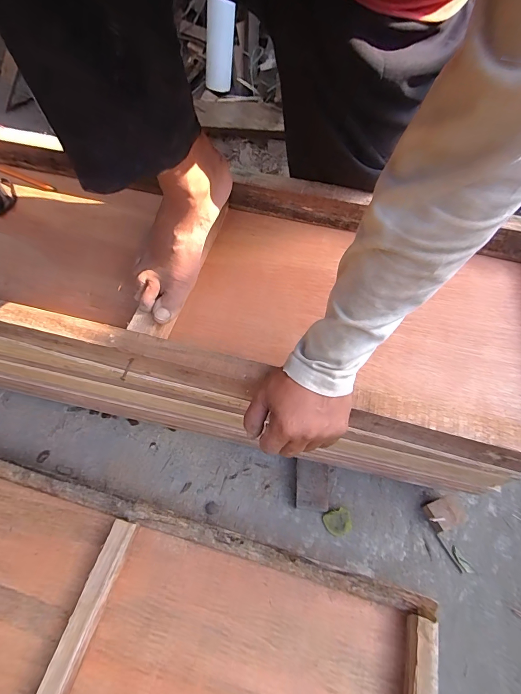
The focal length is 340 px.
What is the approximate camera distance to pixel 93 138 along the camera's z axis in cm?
27.7

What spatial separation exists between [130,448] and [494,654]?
33.10 inches

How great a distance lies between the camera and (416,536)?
0.73 metres

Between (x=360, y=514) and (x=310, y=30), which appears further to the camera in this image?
(x=360, y=514)

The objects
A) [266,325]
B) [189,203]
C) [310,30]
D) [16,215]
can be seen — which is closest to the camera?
[310,30]

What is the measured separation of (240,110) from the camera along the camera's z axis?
3.850 ft

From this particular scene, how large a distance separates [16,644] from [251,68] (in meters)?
1.67

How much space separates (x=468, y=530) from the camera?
0.73 m

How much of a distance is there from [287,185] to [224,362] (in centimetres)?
36.0

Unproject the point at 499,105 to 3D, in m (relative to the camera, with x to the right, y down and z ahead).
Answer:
(0.123, -0.124, 0.177)

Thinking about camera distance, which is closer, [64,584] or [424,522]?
[64,584]

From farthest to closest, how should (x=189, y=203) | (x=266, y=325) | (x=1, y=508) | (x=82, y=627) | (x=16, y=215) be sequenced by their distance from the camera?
(x=1, y=508) > (x=16, y=215) > (x=82, y=627) > (x=266, y=325) > (x=189, y=203)

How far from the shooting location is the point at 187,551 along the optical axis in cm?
69.9

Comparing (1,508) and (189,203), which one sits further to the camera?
(1,508)

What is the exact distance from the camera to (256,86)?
1.17 metres

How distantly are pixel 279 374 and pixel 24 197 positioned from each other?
64.0 cm

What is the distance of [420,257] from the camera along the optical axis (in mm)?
262

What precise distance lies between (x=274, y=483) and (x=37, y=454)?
572 mm

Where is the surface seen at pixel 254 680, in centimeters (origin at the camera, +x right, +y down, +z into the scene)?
(-1.1, 58.9, 60.6)

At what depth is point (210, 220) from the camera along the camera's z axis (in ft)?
1.53

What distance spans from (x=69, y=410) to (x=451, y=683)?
3.258 ft

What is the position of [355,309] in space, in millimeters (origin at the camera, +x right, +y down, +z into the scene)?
(87, -34, 311)

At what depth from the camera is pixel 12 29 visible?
0.660ft
